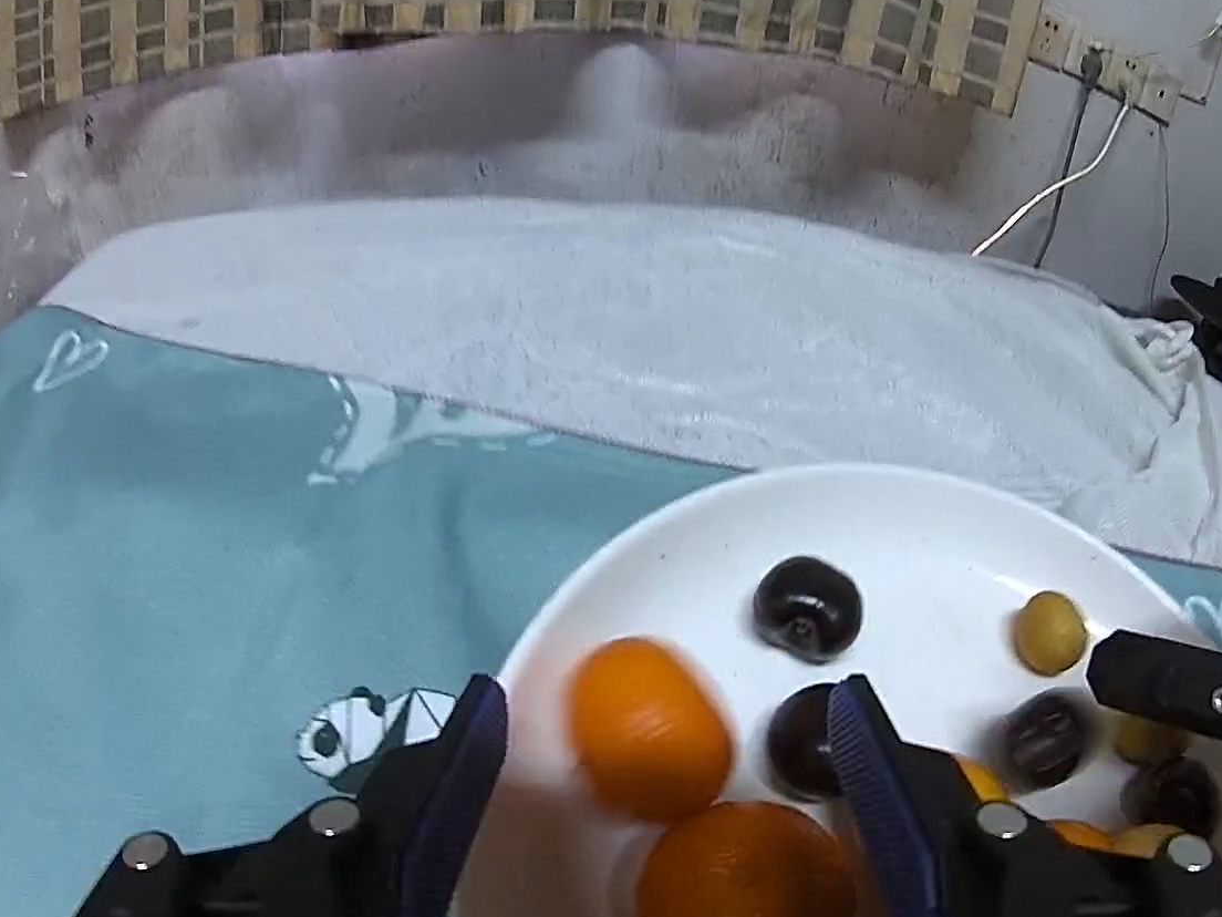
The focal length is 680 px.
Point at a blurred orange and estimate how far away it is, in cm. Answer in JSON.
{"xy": [648, 729], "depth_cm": 14.4}
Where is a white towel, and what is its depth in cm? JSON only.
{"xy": [609, 330], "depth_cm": 33.6}
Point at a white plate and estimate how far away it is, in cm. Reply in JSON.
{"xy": [642, 585], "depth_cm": 19.0}
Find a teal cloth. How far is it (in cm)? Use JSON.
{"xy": [111, 585], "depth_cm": 18.0}
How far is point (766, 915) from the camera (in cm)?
11.4
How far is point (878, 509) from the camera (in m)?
0.226
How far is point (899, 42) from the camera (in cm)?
59.3
